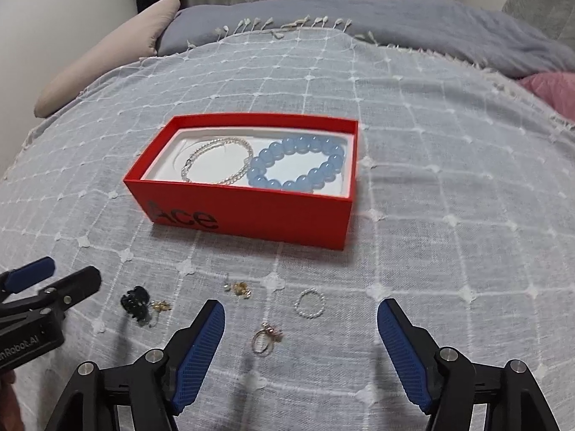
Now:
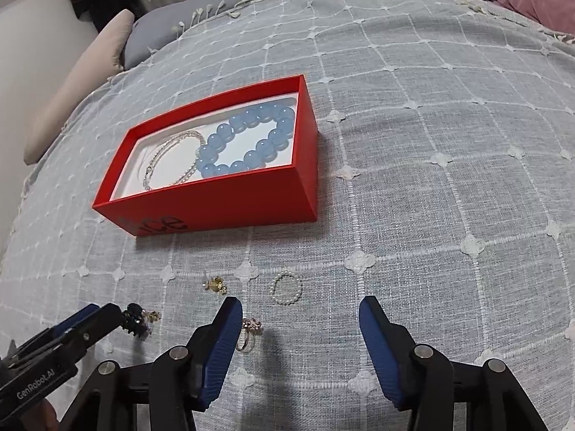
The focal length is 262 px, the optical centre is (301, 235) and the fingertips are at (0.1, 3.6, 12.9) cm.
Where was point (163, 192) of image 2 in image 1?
[206, 188]
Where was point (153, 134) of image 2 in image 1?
[197, 129]
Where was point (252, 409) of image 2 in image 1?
[259, 410]
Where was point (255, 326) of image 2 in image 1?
[276, 333]
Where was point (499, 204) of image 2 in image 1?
[492, 265]
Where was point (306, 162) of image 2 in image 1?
[352, 198]
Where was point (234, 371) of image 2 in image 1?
[246, 372]
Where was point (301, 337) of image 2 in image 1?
[319, 348]
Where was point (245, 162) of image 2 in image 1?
[297, 184]
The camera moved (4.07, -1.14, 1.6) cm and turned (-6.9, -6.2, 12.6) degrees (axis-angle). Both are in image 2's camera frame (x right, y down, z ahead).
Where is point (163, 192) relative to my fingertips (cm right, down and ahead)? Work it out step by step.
Same point in image 1: (206, 188)
Lens distortion: too large to triangulate
Depth by eye ≈ 14.5 cm
Right of the camera ≈ -8.6 cm
Down from the camera ≈ -2.7 cm
From the fingertips = (right, down, depth) - fingertips = (-8.6, -2.7, 14.5) - (0.1, 3.6, 12.9) = (-8.7, -6.3, 1.6) cm
Would the fingertips close on that exact spot? no
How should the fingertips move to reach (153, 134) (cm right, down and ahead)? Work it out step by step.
Same point in image 1: (197, 129)
Lens distortion: too large to triangulate
Depth by eye ≈ 20.5 cm
Right of the camera ≈ -14.1 cm
Down from the camera ≈ -9.6 cm
From the fingertips = (right, down, depth) - fingertips = (-14.1, -9.6, 20.5) - (0.1, 3.6, 12.9) = (-14.2, -13.2, 7.6) cm
Would the fingertips close on that exact spot? no
